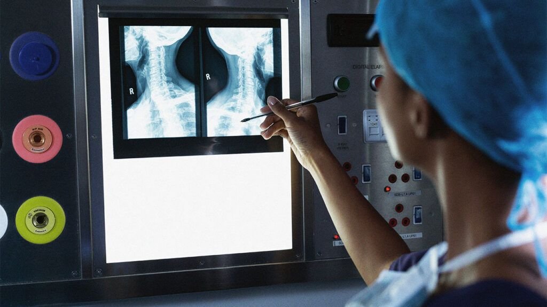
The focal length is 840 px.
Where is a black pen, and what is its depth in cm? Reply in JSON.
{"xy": [299, 104], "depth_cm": 140.7}
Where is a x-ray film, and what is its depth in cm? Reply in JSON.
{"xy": [194, 86], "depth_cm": 145.6}
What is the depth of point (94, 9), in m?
1.42
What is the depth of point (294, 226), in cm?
151.7
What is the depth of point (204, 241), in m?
1.47
